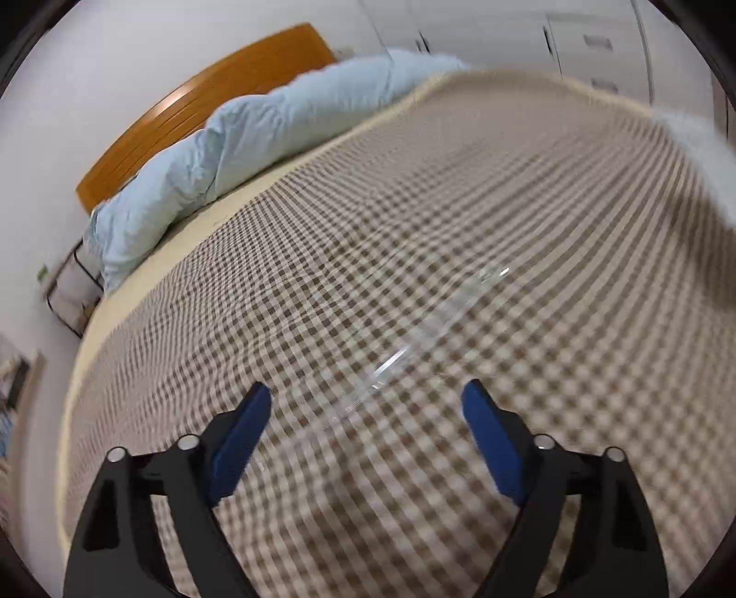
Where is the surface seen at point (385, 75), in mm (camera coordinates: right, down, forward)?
(51, -607, 543)

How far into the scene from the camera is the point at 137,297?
0.536 m

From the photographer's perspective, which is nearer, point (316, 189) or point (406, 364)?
point (406, 364)

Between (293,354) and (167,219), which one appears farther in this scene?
(167,219)

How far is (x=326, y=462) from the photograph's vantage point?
155 mm

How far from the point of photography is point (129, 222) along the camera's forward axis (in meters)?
0.615

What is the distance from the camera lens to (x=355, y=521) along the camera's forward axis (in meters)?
0.124

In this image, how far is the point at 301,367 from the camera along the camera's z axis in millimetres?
212

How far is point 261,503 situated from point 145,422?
0.216 metres

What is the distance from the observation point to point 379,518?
0.397ft

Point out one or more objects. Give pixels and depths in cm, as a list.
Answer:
- bed (460, 221): 24.8 cm
- orange wooden headboard (198, 106): 105.5 cm
- pale blue crumpled duvet (221, 152): 54.9 cm

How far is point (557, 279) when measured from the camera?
0.564ft

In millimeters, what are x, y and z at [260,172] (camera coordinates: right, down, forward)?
(-280, -368, 651)

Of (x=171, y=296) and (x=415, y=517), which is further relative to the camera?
(x=171, y=296)

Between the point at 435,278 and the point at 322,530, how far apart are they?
193mm

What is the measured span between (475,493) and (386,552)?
0.183ft

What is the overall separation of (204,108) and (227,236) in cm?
133.6

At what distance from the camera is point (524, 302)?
0.171 m
